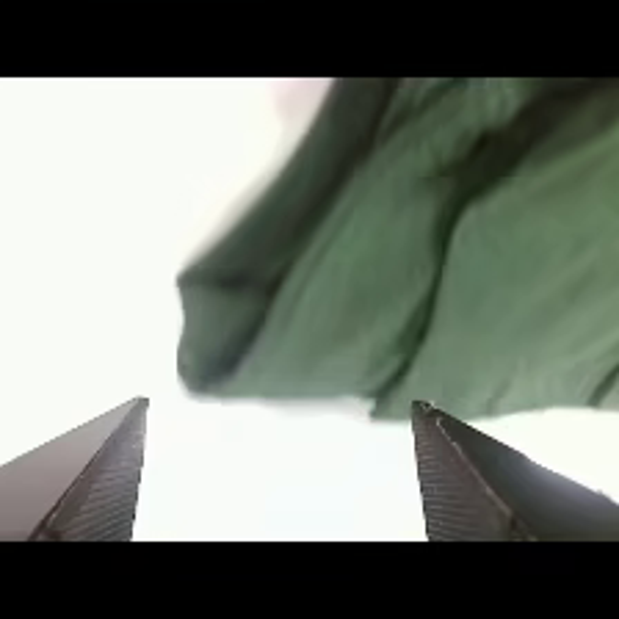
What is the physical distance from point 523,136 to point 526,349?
4.45 inches

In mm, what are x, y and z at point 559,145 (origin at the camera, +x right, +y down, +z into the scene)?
(110, -71, 269)

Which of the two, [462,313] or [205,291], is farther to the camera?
[462,313]

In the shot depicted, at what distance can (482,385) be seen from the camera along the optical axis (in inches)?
12.93

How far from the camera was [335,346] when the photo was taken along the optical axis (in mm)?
265

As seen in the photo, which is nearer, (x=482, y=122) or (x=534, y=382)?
(x=482, y=122)

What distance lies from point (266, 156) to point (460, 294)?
0.116m

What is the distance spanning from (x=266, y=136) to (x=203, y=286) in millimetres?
54

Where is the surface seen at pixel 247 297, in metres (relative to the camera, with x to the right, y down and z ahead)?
(-0.015, -0.008, 0.237)

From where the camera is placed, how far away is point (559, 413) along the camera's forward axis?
0.378 m

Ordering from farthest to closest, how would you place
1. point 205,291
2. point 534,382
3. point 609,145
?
point 534,382 → point 609,145 → point 205,291

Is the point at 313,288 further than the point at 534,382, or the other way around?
the point at 534,382

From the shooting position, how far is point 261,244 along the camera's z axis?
0.227m

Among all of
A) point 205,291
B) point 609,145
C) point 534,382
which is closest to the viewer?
point 205,291

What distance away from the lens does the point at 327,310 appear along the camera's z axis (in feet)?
0.837

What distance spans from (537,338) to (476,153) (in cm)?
11.6

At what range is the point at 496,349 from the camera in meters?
0.317

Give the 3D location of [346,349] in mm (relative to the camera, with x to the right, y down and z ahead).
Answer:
(23, 12, 268)

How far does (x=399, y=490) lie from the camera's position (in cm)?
33.8

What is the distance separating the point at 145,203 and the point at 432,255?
12.0 cm

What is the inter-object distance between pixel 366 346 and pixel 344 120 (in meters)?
0.095

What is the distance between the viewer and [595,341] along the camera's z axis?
1.156 feet

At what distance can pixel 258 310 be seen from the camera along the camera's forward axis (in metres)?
0.242
